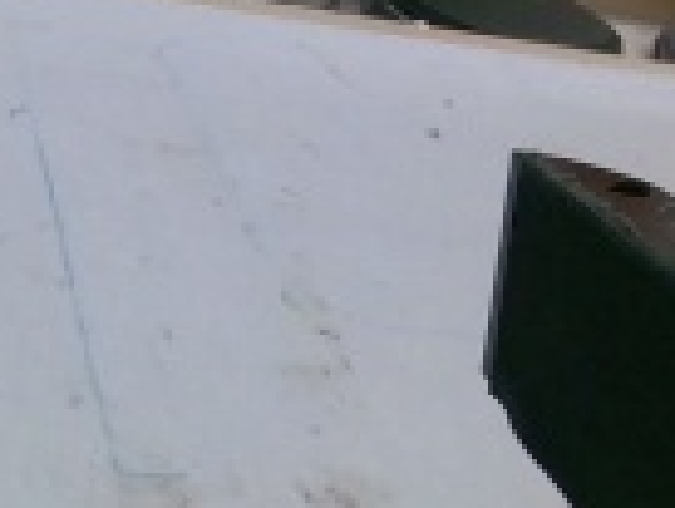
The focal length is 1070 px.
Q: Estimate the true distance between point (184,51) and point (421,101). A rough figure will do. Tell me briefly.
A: Looks like 4 inches.
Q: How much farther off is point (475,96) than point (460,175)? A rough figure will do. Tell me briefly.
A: By about 3 inches.
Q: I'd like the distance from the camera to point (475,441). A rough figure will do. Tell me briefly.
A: 10 inches from the camera.
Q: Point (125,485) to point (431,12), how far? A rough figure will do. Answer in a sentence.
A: It comes to 46 inches.
